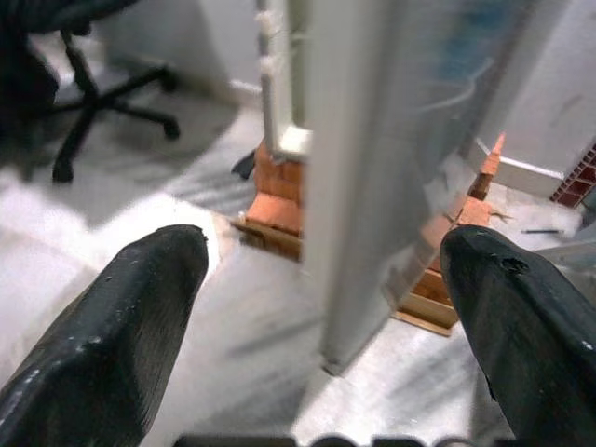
### Please give distance of the point at x=216, y=336 from the point at x=20, y=202. Report lengths in centimetres. Just the number.
73.2

### Please identify which of the bricks seen at x=278, y=190 and the point at x=161, y=262 is nearest the camera.
point at x=161, y=262

### The point at x=216, y=336 is how far from the camera (centimetres)? Just the number.
83.7

### Which is farther away in this picture, the point at x=20, y=202 or the point at x=304, y=340?
point at x=20, y=202

### Could you work out the distance between the bricks seen at x=278, y=190 and the point at x=322, y=418 (centimetres)? Just the number.
53.4

### closer to camera: the point at x=551, y=247 or the point at x=459, y=358?
point at x=459, y=358

### Quick one: depth of the point at x=322, y=418 (centimetres)? Just the number.
73.8

